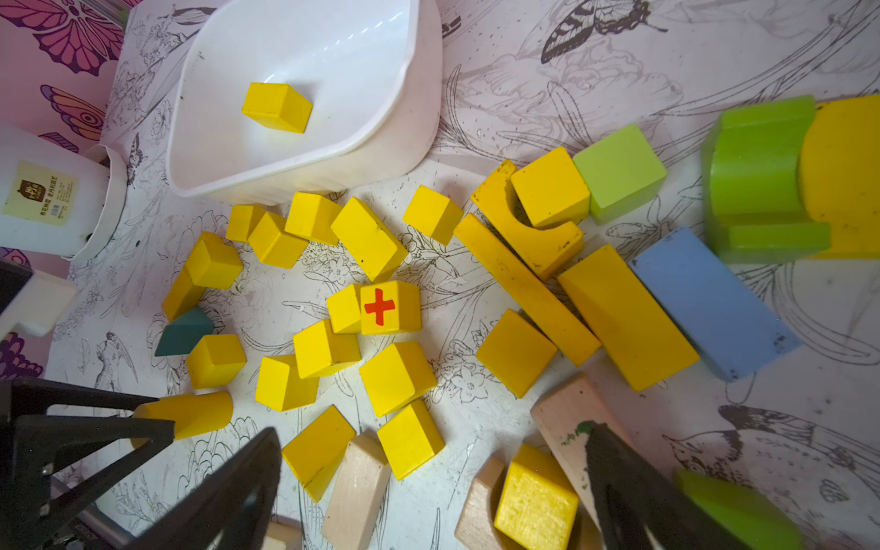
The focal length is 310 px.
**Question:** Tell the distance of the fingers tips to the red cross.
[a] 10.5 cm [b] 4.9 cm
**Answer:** a

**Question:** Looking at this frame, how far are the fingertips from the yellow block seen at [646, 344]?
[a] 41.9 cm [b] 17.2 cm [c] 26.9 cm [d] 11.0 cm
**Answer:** d

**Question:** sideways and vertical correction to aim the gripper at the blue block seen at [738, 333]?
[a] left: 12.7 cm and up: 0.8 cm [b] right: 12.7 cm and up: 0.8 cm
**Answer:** b

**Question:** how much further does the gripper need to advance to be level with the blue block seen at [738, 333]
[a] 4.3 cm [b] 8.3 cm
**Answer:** a

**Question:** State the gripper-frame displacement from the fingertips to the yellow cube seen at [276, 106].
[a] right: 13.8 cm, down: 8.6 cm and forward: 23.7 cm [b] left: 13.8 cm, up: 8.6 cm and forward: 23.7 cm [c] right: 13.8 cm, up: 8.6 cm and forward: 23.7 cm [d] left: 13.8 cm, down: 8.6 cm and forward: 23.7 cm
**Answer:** b

